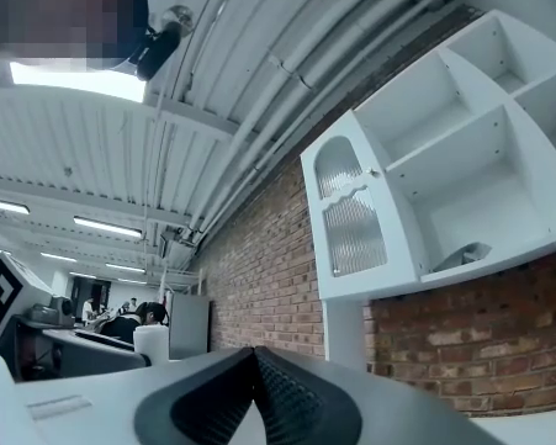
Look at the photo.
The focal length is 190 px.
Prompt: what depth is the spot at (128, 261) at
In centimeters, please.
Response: Roughly 342 cm

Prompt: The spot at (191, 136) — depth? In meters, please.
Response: Roughly 1.67 m

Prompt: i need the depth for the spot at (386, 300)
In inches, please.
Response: Roughly 26 in

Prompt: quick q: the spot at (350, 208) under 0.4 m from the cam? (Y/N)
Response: N

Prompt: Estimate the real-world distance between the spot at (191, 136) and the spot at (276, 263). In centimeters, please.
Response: Roughly 146 cm

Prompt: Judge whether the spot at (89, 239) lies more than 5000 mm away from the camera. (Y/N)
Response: N

